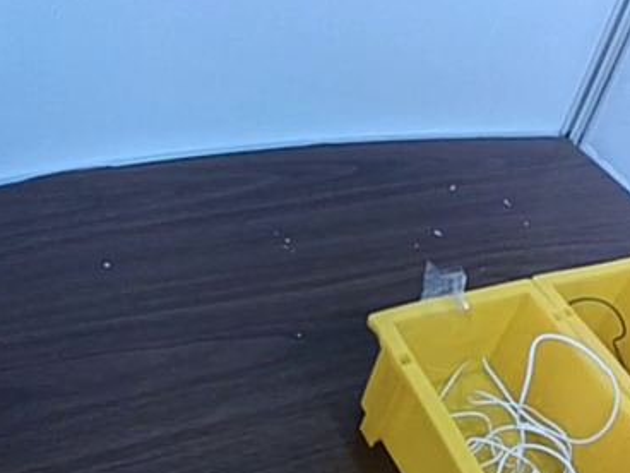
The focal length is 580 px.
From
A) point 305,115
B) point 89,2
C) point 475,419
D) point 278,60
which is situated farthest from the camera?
point 305,115

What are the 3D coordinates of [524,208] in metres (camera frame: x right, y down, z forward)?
(0.215, -0.032, 0.569)

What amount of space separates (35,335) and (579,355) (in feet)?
1.126

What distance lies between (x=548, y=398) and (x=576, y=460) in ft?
0.139

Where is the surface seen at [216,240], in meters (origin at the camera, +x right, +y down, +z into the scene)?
(-0.078, 0.003, 0.453)

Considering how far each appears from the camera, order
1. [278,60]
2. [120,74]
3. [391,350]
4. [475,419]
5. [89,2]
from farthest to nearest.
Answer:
[278,60]
[120,74]
[89,2]
[475,419]
[391,350]

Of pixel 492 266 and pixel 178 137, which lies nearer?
pixel 492 266

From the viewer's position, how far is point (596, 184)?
64.4 centimetres

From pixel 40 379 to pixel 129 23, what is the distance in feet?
1.006

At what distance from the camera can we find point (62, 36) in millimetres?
451

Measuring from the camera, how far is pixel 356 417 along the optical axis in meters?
0.338

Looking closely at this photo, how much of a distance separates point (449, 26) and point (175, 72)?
0.978 ft

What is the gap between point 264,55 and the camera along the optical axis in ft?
1.789

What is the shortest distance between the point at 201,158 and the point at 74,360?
0.840 feet

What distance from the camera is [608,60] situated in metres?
0.704

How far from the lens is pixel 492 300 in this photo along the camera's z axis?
324 mm

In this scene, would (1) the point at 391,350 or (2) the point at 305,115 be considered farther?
(2) the point at 305,115

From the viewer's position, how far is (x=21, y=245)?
1.367 ft

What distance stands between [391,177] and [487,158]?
14.3 centimetres

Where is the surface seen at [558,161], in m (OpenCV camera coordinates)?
(0.299, -0.098, 0.669)

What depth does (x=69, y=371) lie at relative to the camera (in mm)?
335

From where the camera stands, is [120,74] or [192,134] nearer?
[120,74]

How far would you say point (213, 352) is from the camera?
14.33 inches
